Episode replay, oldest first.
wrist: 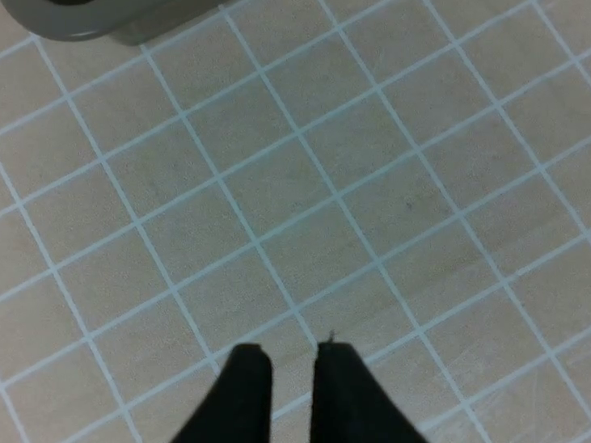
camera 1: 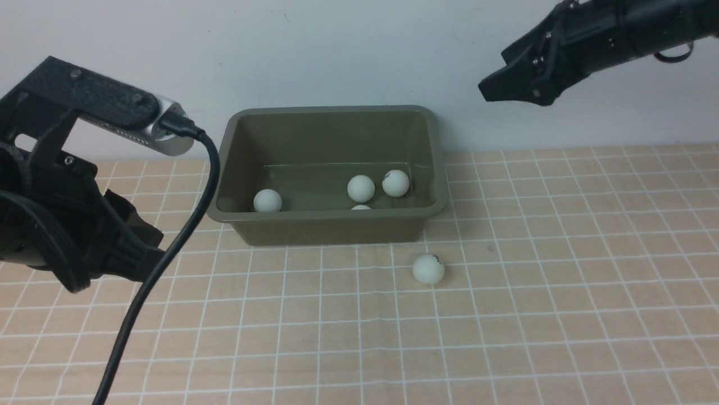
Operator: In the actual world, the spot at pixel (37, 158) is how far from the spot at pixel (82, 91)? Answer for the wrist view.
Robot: About 0.043 m.
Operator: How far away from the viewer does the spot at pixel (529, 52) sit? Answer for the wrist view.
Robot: About 0.388 m.
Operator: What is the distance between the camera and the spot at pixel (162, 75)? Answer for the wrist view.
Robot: About 0.387 m.
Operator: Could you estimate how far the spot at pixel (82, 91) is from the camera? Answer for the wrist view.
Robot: About 0.385 m.
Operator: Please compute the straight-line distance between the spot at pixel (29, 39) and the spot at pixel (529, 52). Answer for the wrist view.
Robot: About 0.267 m.
